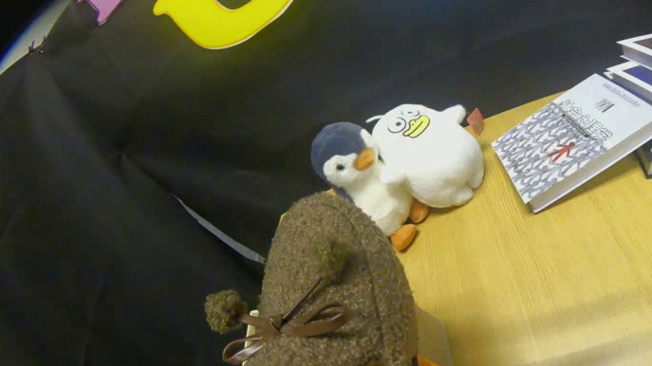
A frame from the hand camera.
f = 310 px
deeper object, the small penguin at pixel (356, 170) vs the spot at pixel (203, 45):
the spot at pixel (203, 45)
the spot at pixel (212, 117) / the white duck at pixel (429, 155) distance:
53.4 cm
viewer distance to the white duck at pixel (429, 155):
43.3 cm
